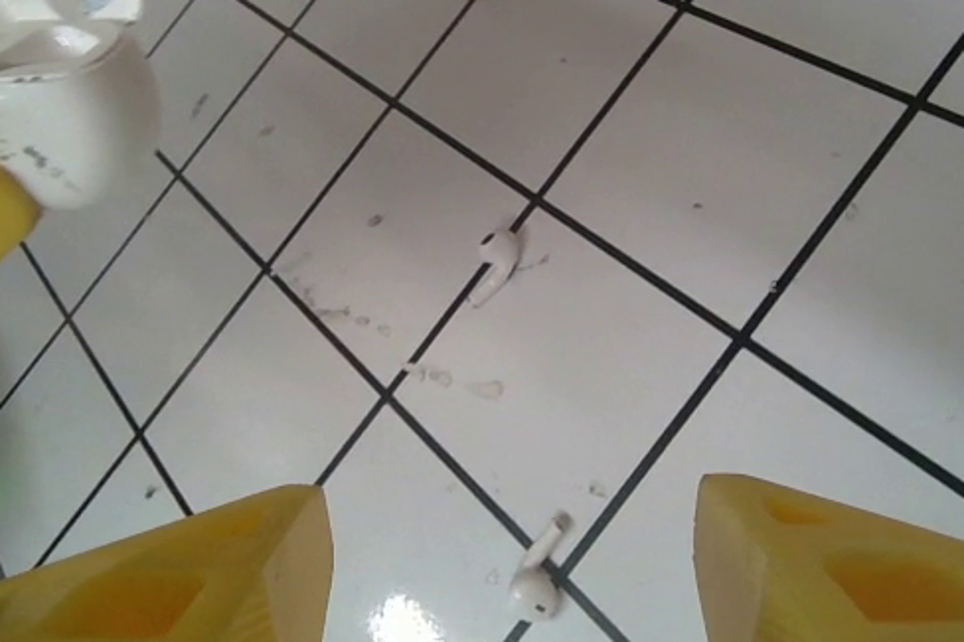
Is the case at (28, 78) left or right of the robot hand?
Left.
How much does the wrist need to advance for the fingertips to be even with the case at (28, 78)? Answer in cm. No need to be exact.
5 cm.
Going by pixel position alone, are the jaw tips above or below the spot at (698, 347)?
Below.
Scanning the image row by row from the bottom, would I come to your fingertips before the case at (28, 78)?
Yes.
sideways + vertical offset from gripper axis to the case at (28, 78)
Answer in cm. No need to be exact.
Left 8 cm and up 4 cm.
